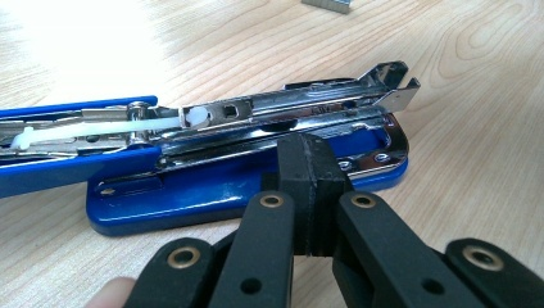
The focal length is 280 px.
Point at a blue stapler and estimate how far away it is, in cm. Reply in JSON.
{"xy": [171, 163], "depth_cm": 9.9}
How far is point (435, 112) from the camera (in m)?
0.157
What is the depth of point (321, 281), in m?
0.101
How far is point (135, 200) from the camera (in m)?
0.100
